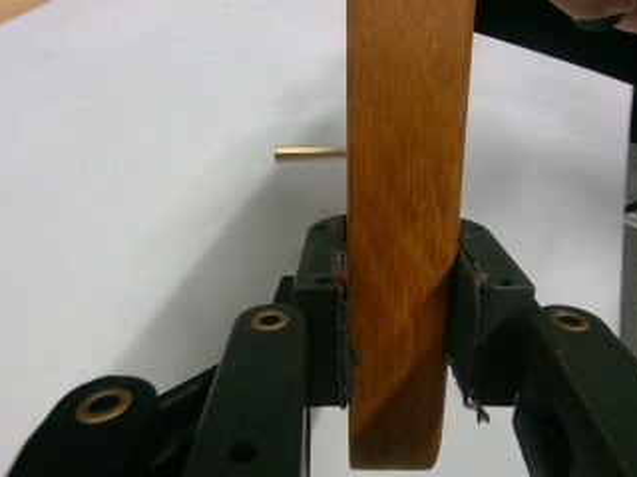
**Depth to the point at <552, 92>, please. Round it.**
15 inches

**Check whether the distance from the camera to the thin brass pin is below 25 inches. Return a boolean.**
true

**Estimate the real-world distance between the point at <160, 303> and the point at <488, 96>. Round it.**
12 inches

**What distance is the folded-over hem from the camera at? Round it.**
not in the image

